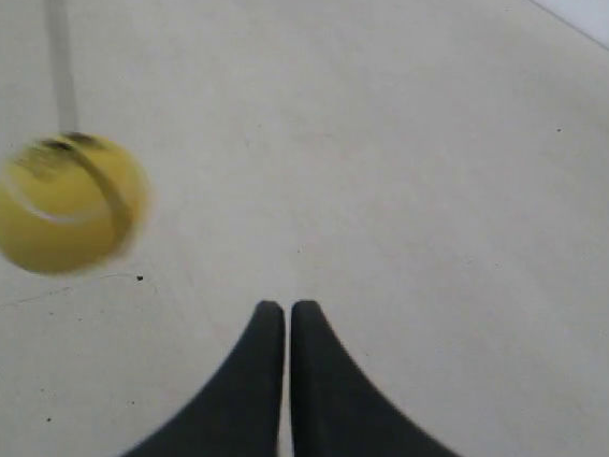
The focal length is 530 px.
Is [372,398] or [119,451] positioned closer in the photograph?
[372,398]

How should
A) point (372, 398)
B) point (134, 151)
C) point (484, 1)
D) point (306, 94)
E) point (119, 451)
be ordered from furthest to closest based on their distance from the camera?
point (484, 1) > point (306, 94) > point (134, 151) > point (119, 451) > point (372, 398)

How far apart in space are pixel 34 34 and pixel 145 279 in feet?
1.05

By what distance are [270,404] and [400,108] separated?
424mm

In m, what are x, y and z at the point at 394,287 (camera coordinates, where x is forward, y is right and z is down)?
(0.338, 0.057, 0.037)

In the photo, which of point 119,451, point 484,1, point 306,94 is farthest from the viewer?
point 484,1

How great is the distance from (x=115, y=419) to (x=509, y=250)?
266 mm

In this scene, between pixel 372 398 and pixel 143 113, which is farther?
pixel 143 113

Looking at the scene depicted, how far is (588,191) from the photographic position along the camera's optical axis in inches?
16.26

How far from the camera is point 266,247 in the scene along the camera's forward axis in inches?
13.84

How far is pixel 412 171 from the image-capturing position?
1.358 ft

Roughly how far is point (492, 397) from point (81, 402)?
0.709 ft

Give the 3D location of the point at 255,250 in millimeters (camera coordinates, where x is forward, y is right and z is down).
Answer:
(350, -33, 14)

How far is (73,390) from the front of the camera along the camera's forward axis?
0.28m

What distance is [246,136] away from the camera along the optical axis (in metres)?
0.43

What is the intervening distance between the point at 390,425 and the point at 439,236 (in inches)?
12.21

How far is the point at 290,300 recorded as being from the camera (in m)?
0.33

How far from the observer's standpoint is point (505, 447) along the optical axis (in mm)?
278

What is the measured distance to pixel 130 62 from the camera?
1.588ft

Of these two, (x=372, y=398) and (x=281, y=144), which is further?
(x=281, y=144)

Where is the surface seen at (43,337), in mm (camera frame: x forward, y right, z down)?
(298, -145, 60)

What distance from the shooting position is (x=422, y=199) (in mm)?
394

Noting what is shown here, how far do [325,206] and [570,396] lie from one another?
7.34 inches
